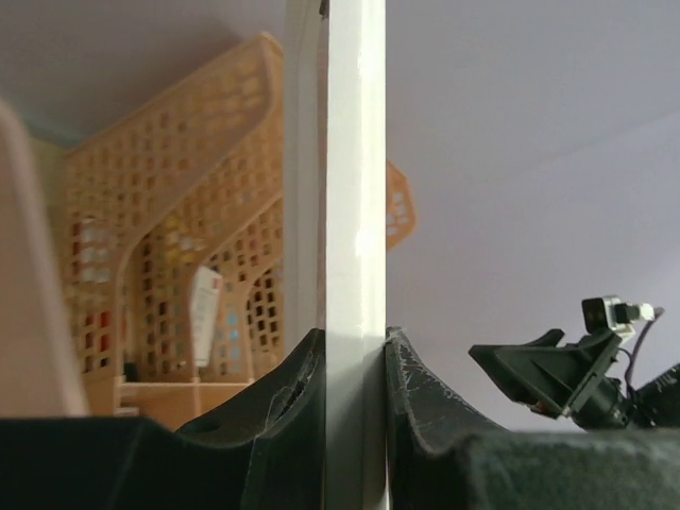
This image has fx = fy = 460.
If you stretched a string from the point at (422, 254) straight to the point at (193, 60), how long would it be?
67 cm

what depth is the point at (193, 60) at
45 cm

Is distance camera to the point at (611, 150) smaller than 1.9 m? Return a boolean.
True

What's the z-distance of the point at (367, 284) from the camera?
12 cm

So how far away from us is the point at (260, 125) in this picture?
38 cm

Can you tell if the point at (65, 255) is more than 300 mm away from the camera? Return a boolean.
True

